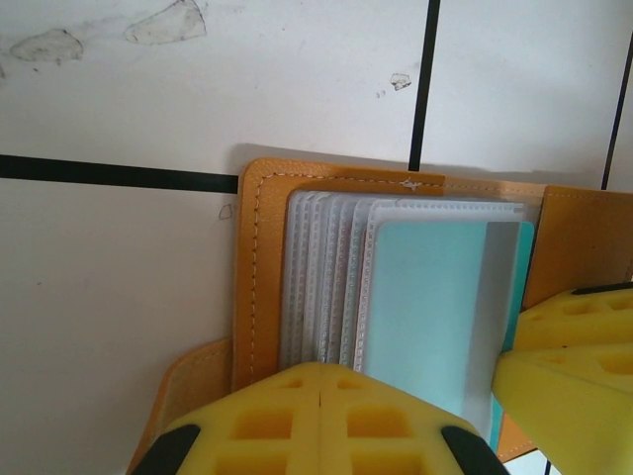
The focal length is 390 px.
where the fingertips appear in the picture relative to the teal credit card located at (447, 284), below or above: below
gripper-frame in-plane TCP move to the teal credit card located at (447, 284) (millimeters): 32 to the right / 18 up
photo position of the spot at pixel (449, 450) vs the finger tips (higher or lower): lower
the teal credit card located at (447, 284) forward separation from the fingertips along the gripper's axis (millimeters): 15
